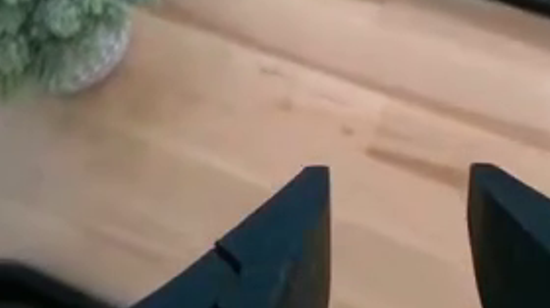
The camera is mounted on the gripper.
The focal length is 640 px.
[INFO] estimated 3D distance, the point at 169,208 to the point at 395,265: 150 mm
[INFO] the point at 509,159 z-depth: 403 mm
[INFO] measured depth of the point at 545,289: 74 mm
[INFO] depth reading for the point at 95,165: 449 mm
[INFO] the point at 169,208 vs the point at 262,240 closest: the point at 262,240
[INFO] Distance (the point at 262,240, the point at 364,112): 360 mm
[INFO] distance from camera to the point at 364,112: 430 mm
